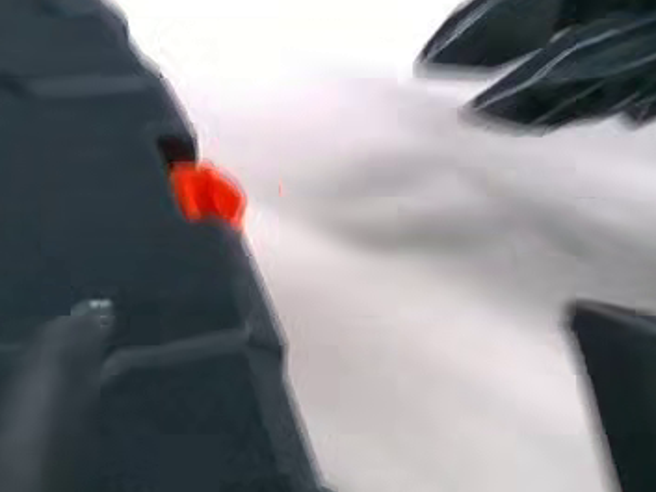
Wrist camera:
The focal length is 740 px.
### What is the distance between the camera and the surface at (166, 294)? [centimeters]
13.9 centimeters

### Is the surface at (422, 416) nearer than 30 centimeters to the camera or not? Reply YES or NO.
YES

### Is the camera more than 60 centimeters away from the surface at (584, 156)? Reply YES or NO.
NO

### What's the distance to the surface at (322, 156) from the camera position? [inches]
11.8 inches

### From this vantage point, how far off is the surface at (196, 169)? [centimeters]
18.4 centimeters

